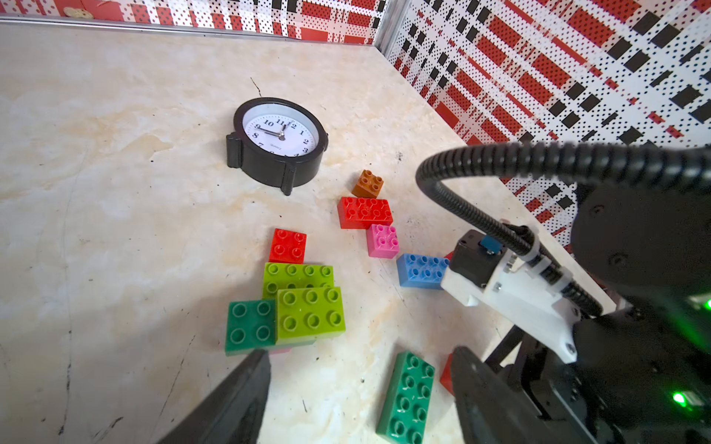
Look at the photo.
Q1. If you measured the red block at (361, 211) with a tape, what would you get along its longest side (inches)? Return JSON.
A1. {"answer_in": 2.6}

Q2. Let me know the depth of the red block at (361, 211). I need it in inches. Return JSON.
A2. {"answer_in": 11.5}

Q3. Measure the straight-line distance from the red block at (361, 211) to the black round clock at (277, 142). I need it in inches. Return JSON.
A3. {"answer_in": 4.9}

